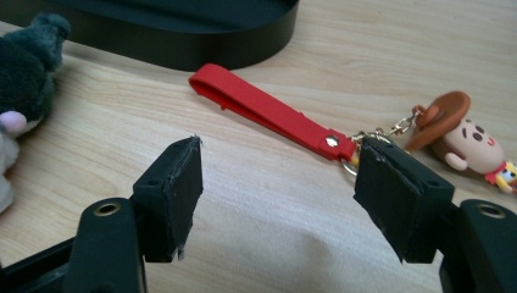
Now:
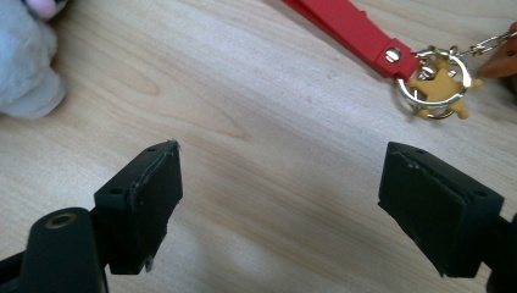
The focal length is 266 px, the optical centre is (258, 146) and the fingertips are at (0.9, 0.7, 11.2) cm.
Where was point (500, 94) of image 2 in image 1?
[431, 164]
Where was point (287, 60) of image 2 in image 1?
[242, 154]
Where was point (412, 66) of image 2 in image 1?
[351, 148]
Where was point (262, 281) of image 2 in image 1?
out of view
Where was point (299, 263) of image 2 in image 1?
out of view
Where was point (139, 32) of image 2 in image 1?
[104, 143]
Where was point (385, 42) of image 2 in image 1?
[323, 132]
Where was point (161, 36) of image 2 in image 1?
[125, 144]
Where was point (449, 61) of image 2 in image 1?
[379, 141]
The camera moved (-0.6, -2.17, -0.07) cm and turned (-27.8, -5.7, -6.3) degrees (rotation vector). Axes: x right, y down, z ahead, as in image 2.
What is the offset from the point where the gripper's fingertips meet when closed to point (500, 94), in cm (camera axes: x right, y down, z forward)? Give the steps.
In image 1: (431, 164)
Lens distortion: small
Corrected for the turn = (431, 164) rotated by (27.8, 5.7, 6.3) degrees = (491, 49)
Shift in y = 49 - 94 = -45 px
Pixels from centre = 49 - 146 = -97 px
Depth = (focal length * move down - pixels from centre * move ahead) / shift = (266 * (-2.17) - (-97) * (-0.07)) / (-45) = (-577.22 - 6.79) / (-45) = -584.01 / (-45) = 13.0 cm
Right of the camera ~ 12.0 cm
Down from the camera ~ -2.6 cm
From the fingertips = (right, down, depth) - fingertips = (12.0, -2.6, 13.0) - (0.9, 0.7, 11.2) = (11.1, -3.3, 1.8) cm
Between the fingers? no
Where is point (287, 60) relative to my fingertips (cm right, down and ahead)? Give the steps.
In image 1: (242, 154)
Lens distortion: small
Corrected for the turn = (242, 154) rotated by (27.8, 5.7, 6.3) degrees = (276, 16)
Shift in y = 16 - 60 = -44 px
Pixels from centre = 16 - 146 = -130 px
Depth = (focal length * move down - pixels from centre * move ahead) / shift = (266 * (-2.17) - (-130) * (-0.07)) / (-44) = (-577.22 - 9.1) / (-44) = -586.32 / (-44) = 13.3 cm
Right of the camera = (x - centre x) * depth / focal length = (287 - 258) * 13.3 / 266 = 1.5 cm
Down from the camera = (y - centre y) * depth / focal length = (60 - 146) * 13.3 / 266 = -4.3 cm
From the fingertips = (right, down, depth) - fingertips = (1.5, -4.3, 13.3) - (0.9, 0.7, 11.2) = (0.6, -5.0, 2.1) cm
Between the fingers? no
